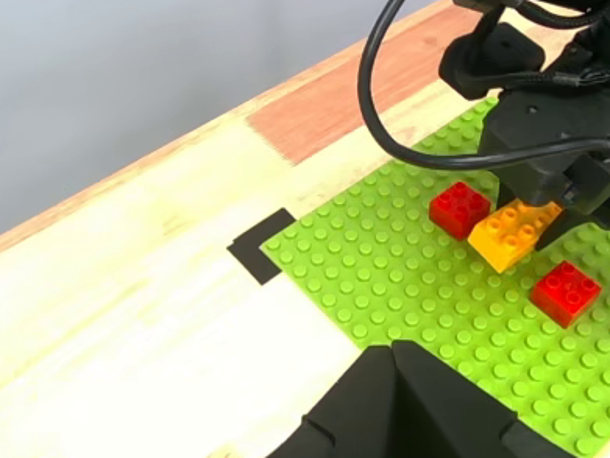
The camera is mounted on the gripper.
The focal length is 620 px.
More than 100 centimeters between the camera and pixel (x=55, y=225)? nope
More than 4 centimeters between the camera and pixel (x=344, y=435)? yep
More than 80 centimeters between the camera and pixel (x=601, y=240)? nope
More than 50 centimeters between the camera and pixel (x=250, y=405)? nope
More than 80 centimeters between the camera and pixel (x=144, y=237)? nope
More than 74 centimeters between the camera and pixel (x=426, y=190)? nope
